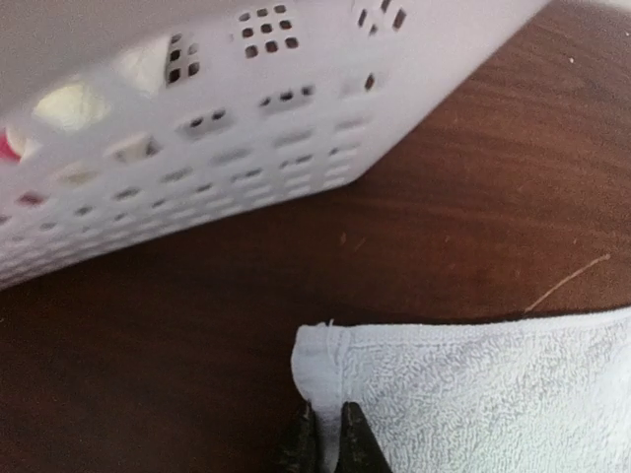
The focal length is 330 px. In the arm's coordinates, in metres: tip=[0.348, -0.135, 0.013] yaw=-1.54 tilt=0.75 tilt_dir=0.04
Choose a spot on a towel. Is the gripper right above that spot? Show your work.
Towel: pixel (525, 396)
Where the gripper would land: (327, 418)
Offset right in the image ≈ 0.070 m
Offset up in the image ≈ 0.001 m
Image right, in the arm's axes = (cos(yaw), sin(yaw)) = (cos(-1.54), sin(-1.54)) = (0.031, -1.000)
Image up, in the arm's axes = (-sin(yaw), cos(yaw)) = (1.000, 0.031)
Move = offset right · image right + offset up · image up = 0.070 · (0.031, -1.000) + 0.001 · (1.000, 0.031) = (0.003, -0.070) m
New position = tip + move = (0.348, -0.135) + (0.003, -0.070) = (0.351, -0.205) m
Distance to move = √(0.003² + (-0.070)²) = 0.070 m
Lined up (within 0.02 m)? 0.070 ≥ 0.02, so no
